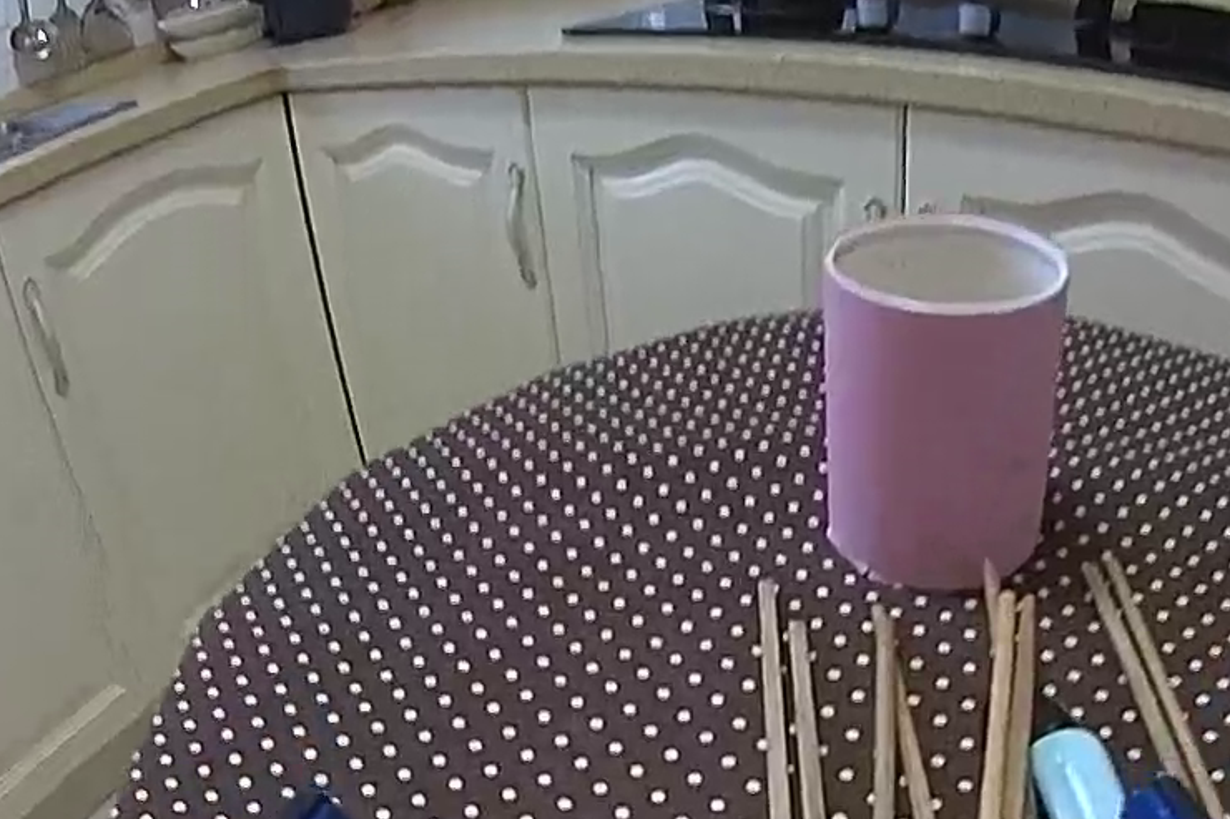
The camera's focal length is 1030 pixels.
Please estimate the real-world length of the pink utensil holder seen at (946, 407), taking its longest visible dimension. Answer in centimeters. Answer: 13.7 centimetres
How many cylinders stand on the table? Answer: There is one cylinder standing on the table.
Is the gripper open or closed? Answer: It looks open.
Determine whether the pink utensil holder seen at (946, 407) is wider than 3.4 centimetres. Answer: yes
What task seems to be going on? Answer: Thin wooden sticks seem to be getting put into a pink holder.
